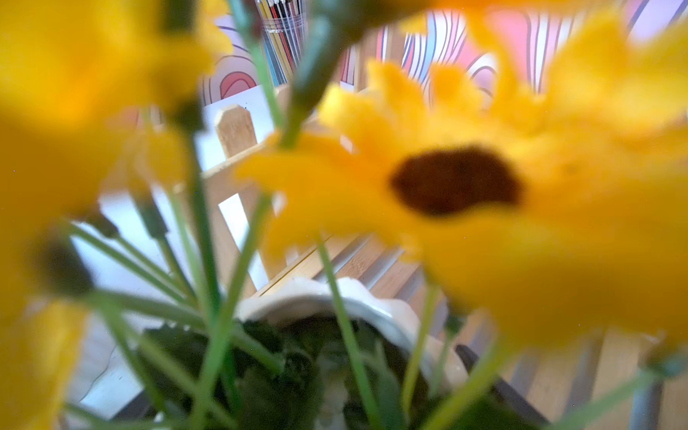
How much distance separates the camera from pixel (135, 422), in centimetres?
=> The depth is 6.1 centimetres.
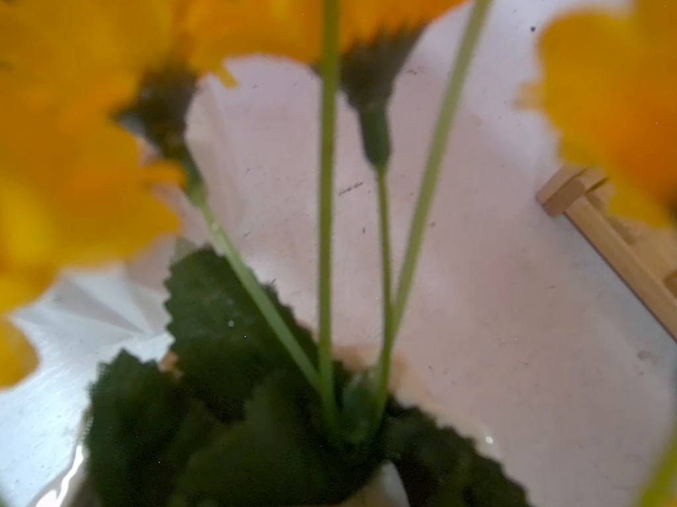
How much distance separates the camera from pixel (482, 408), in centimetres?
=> The depth is 15.1 centimetres.
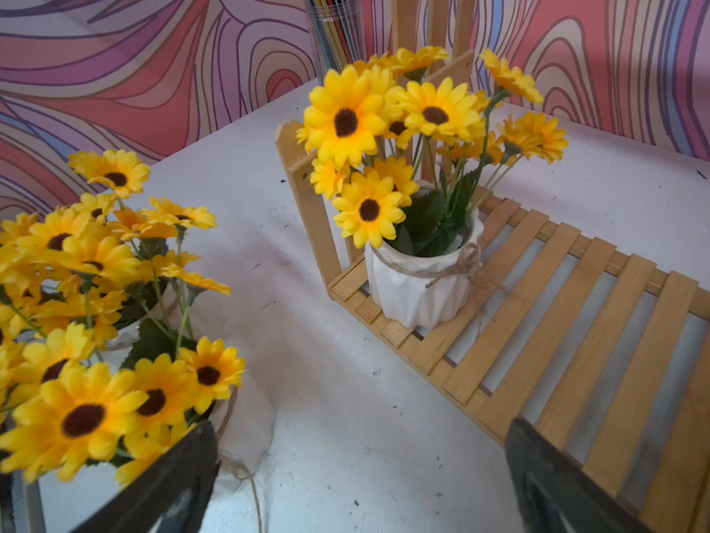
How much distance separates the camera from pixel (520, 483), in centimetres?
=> The depth is 8.8 centimetres.
